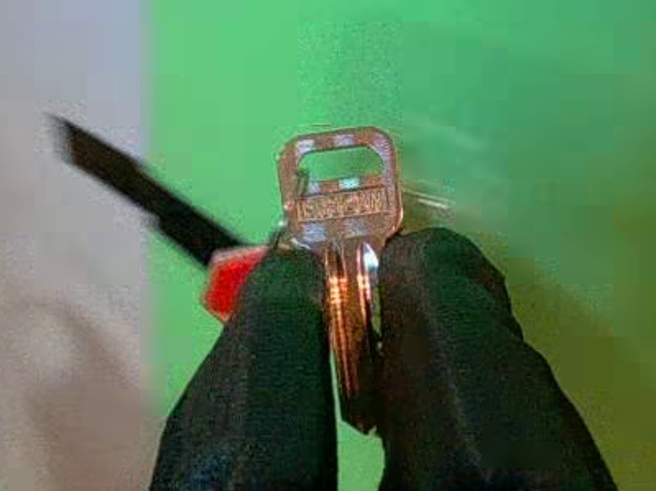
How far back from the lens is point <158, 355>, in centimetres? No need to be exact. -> about 22 cm
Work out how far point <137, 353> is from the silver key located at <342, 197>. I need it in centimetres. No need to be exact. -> about 16 cm
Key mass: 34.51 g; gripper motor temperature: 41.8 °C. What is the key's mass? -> 34.51 g
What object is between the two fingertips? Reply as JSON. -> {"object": "key"}
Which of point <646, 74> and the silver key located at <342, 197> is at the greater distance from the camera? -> the silver key located at <342, 197>
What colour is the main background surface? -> Bright green
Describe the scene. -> Two black gripper fingers hold a metal key upright over a bright green surface. Behind the left finger is a red item with a long dark piece pointing to the upper left. A pale, blurry area runs along the left side.
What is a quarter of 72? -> A quarter of 72 is 18.
